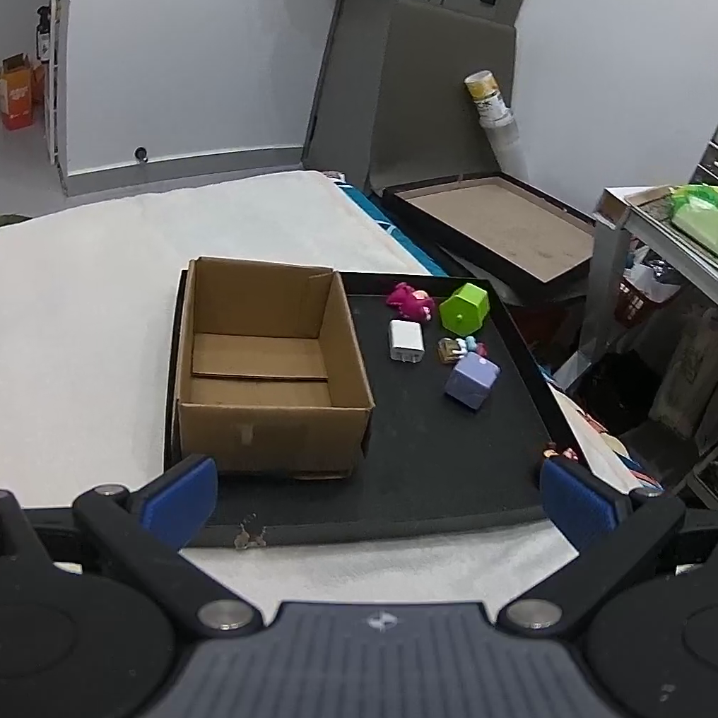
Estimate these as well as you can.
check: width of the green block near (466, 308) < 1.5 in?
no

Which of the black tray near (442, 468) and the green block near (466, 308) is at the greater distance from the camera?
green block

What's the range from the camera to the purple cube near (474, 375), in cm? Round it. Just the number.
55

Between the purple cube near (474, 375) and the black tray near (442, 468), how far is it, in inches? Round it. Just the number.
4

